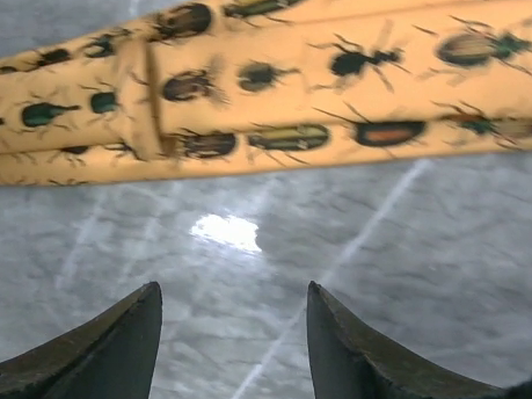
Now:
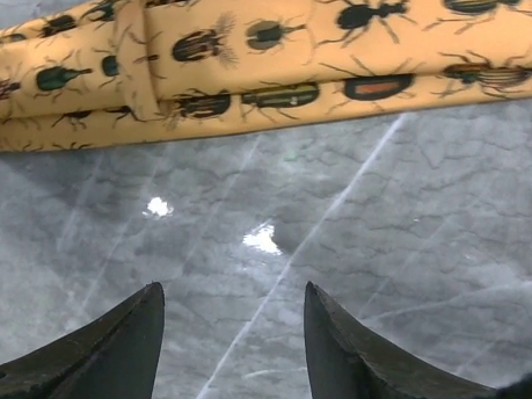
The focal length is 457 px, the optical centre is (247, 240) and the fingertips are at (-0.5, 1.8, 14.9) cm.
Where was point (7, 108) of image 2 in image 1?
out of view
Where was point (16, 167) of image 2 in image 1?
[10, 203]
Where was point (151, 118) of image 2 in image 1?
[153, 157]
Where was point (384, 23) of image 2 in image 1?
[378, 71]
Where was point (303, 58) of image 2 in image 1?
[296, 102]
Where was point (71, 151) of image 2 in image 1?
[69, 187]
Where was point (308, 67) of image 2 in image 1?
[302, 112]
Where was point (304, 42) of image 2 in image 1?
[297, 86]
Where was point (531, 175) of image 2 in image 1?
out of view
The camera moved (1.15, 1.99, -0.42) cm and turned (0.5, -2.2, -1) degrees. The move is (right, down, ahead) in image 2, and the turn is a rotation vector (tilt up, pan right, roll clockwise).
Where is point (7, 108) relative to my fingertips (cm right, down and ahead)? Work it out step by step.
In image 1: out of view, so can't triangulate
Depth ≈ 22.1 cm
Right of the camera = (x - centre x) × depth / focal length = (7 - 247) × 22.1 / 457 = -11.6 cm
Down from the camera = (y - centre y) × depth / focal length = (108 - 240) × 22.1 / 457 = -6.4 cm
From the fingertips = (right, down, depth) - fingertips = (-11.6, -6.4, 22.1) - (-0.5, 1.8, 14.9) = (-11.1, -8.2, 7.2) cm
Between the fingers? no
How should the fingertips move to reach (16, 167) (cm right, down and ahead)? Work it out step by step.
In image 1: (10, 203)
Lens distortion: small
Corrected for the turn = (10, 203) rotated by (-0.5, 2.2, 1) degrees = (33, 204)
Shift in y = 204 - 167 = 37 px
Pixels from centre = 204 - 240 = -36 px
Depth = (focal length × move down - pixels from centre × move ahead) / shift = (457 × 1.99 - (-36) × (-0.42)) / 37 = (909.43 - 15.12) / 37 = 894.31 / 37 = 24.2 cm
Right of the camera = (x - centre x) × depth / focal length = (16 - 247) × 24.2 / 457 = -12.2 cm
Down from the camera = (y - centre y) × depth / focal length = (167 - 240) × 24.2 / 457 = -3.9 cm
From the fingertips = (right, down, depth) - fingertips = (-12.2, -3.9, 24.2) - (-0.5, 1.8, 14.9) = (-11.7, -5.7, 9.3) cm
Between the fingers? no
